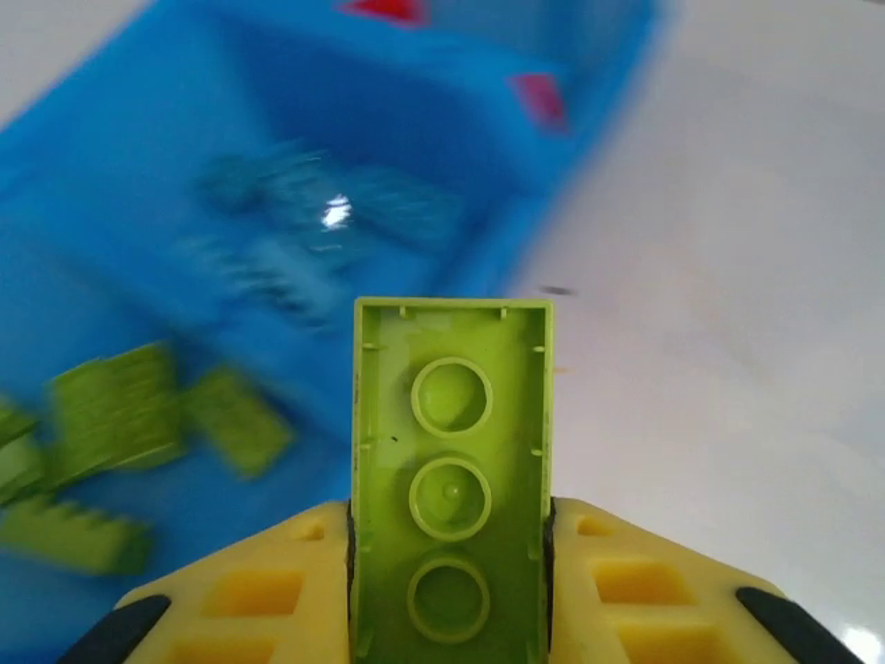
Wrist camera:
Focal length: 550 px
The gripper is lined up with the blue tray at 203,79 once it moves 0.146 meters to the left and 0.068 meters up.
The gripper is lined up with the small green brick at 65,536 once it moves 0.178 meters to the left and 0.123 meters down.
To bring the jaws onto the lime green brick at 452,374 vertically in the wrist view, the gripper should travel 0.027 meters up.
The remaining forward travel before the fingers are even with the lime green brick at 452,374 is 0.009 meters.
